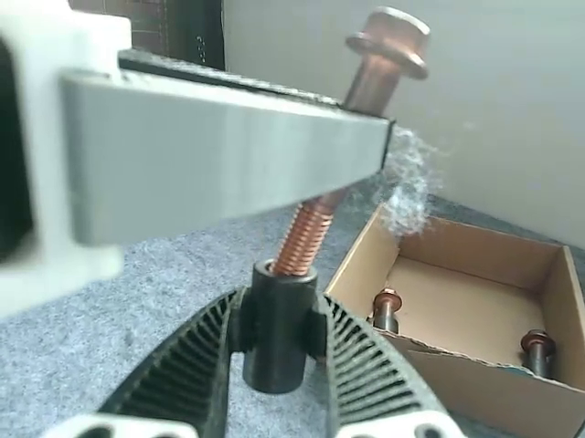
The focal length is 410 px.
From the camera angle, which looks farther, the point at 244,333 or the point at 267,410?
the point at 267,410

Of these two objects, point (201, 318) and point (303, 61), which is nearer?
point (201, 318)

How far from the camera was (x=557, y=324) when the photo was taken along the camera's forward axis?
0.29 meters

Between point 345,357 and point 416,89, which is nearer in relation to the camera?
point 345,357

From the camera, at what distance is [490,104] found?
0.44 m

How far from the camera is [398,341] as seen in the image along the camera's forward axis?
0.782 ft

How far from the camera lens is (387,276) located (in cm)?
35.4

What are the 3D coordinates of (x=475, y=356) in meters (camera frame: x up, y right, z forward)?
(-0.095, 0.120, 0.288)

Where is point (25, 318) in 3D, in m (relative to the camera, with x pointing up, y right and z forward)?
(-0.073, -0.206, 0.305)

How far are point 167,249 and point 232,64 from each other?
45.3cm

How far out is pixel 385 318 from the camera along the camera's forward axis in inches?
11.60

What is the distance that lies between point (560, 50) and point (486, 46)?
70 mm

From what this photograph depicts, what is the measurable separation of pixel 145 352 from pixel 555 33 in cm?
44.0

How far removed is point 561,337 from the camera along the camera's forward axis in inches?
10.80

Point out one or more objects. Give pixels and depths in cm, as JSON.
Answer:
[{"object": "black sleeve", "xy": [279, 329], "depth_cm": 11.0}]

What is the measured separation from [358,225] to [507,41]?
23.6 cm

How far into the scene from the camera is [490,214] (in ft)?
1.58

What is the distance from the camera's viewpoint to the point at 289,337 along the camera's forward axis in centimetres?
11.1
